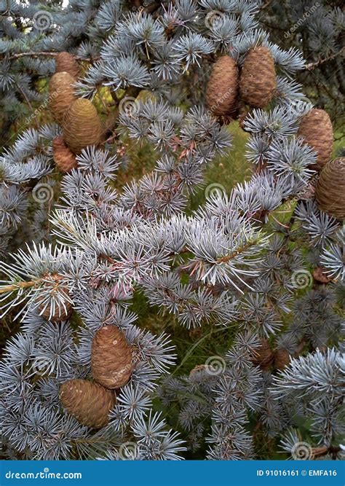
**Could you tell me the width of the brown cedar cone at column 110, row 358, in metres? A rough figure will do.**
roughly 0.05 m

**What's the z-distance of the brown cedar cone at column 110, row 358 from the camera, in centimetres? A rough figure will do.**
roughly 84 cm

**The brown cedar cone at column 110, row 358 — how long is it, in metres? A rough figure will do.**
roughly 0.08 m

